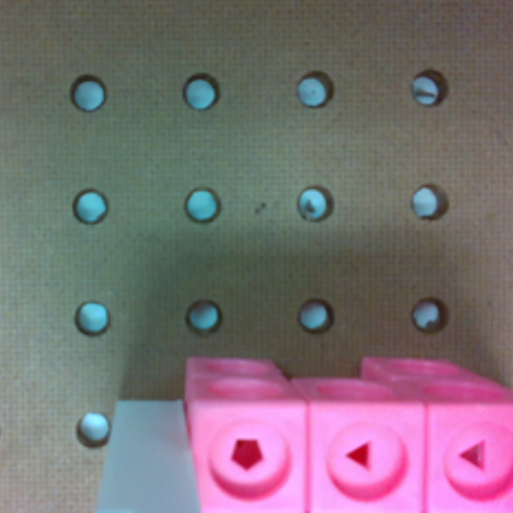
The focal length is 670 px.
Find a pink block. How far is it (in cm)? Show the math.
Location: (366, 430)
Endpoints: (309, 445), (423, 445)
Span in pixels = 423 - 309 = 114 px
Actual span ≈ 2.0 cm
Depth = focal length × actual span / span in pixels = 670 × 2.0 / 114 = 11.8 cm
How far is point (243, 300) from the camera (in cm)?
15.3
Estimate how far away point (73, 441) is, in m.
0.154
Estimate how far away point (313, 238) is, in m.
0.153
